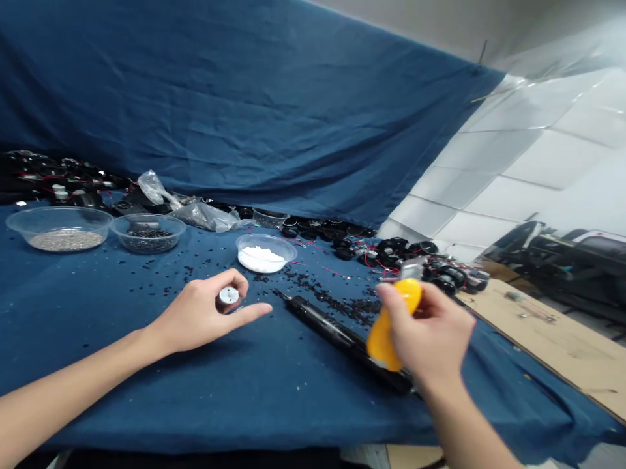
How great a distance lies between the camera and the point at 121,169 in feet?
1.761

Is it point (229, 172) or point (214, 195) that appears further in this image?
point (214, 195)

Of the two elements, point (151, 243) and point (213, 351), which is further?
point (151, 243)

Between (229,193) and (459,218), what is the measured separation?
0.687m

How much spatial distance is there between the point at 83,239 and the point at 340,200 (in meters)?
0.712

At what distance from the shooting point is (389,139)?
66.5cm

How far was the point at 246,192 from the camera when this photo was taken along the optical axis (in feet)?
2.119

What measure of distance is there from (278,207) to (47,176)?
0.661m

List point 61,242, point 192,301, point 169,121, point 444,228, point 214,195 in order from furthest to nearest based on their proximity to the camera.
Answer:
point 444,228, point 214,195, point 169,121, point 61,242, point 192,301

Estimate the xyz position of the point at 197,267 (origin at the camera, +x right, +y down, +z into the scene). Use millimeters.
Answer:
(-230, 90, 379)

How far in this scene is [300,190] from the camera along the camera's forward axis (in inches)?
27.13

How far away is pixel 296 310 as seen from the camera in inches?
13.84

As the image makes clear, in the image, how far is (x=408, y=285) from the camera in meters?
0.251

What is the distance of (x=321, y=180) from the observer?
0.687m

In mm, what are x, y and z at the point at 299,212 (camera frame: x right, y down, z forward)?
(-50, -104, 743)

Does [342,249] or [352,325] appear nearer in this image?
[352,325]

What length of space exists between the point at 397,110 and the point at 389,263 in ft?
1.788

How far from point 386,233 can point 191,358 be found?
0.851 m

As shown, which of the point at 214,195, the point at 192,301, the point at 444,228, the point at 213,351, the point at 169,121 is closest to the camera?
the point at 192,301

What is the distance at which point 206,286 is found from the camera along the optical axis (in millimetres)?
192

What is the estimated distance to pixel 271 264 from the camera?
1.436ft

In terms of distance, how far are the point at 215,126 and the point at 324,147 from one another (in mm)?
305

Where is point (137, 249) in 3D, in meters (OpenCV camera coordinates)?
(-0.345, 0.041, 0.346)
